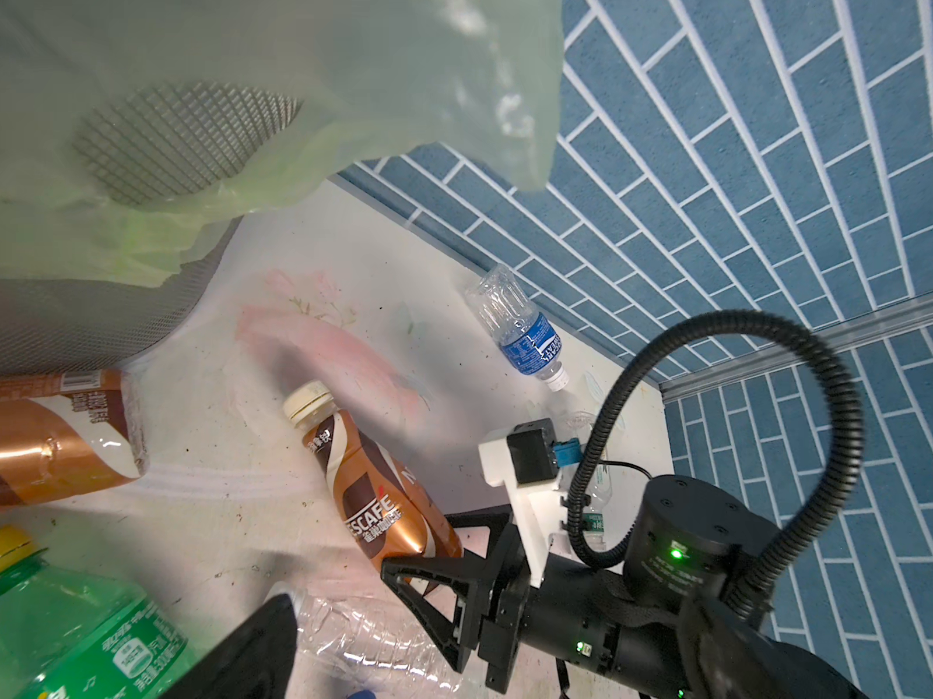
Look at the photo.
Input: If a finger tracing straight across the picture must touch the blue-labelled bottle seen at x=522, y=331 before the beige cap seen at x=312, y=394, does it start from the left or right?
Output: Right
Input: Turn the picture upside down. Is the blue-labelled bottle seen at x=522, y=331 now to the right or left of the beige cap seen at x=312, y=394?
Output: Left
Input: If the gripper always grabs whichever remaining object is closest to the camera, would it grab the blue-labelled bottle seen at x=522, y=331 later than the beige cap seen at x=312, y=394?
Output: Yes
